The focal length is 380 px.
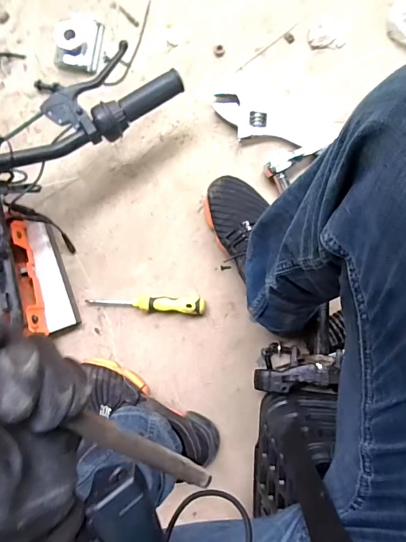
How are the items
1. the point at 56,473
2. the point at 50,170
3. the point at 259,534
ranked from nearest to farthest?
the point at 56,473 → the point at 259,534 → the point at 50,170

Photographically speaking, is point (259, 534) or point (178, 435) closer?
point (259, 534)

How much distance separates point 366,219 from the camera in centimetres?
20.5

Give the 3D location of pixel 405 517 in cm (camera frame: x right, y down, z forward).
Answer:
(13.9, 16.9, 26.0)

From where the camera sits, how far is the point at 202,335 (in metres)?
0.644

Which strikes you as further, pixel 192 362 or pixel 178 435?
pixel 192 362

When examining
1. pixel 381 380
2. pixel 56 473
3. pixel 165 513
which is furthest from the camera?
pixel 165 513

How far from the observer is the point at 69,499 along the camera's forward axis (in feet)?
0.676

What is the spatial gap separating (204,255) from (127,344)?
0.665 feet

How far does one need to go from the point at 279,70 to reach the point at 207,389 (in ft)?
1.821

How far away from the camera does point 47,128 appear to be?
2.221 ft

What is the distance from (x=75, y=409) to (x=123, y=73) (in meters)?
0.629

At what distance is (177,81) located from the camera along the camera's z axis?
55.3 cm

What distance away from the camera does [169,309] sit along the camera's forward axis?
2.030 feet

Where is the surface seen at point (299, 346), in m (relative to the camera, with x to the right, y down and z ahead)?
(0.157, 0.123, 0.621)

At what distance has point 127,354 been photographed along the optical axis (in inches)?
25.71

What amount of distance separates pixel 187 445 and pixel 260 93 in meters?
0.567

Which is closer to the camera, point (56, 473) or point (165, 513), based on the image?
point (56, 473)

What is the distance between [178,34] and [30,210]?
1.305ft

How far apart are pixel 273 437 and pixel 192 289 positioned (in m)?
0.261

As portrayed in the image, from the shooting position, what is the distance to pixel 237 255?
563 millimetres

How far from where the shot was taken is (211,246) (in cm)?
64.8

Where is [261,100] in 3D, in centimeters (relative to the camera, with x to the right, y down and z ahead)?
(9.7, -28.4, 63.5)
